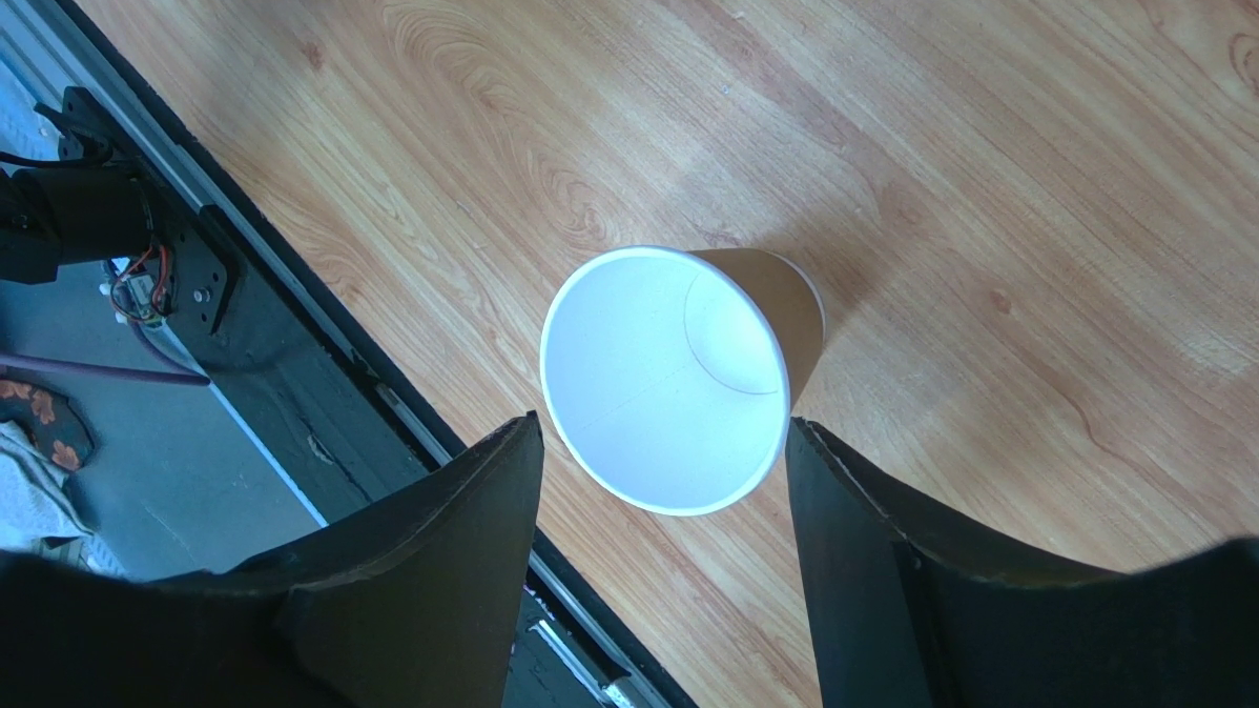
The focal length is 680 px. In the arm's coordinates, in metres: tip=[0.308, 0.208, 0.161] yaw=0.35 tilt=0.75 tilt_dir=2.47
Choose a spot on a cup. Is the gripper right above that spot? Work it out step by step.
Cup: pixel (684, 331)
Going straight down, the gripper lands at: (801, 328)
Gap right in the picture ≈ -0.061 m
Gap up in the picture ≈ -0.013 m
Picture right, in the arm's axes = (cos(yaw), sin(yaw)) = (cos(0.35), sin(0.35)) = (0.939, 0.343)
Picture up, in the arm's axes = (-sin(yaw), cos(yaw)) = (-0.343, 0.939)
Move = gap right × picture right + gap up × picture up = -0.061 × (0.939, 0.343) + (-0.013) × (-0.343, 0.939) = (-0.053, -0.033) m
Goal = tip + move = (0.308, 0.208) + (-0.053, -0.033) = (0.255, 0.175) m
Distance to move = √((-0.053)² + (-0.033)²) = 0.062 m
Lined up (within 0.02 m)? 0.062 ≥ 0.02, so no
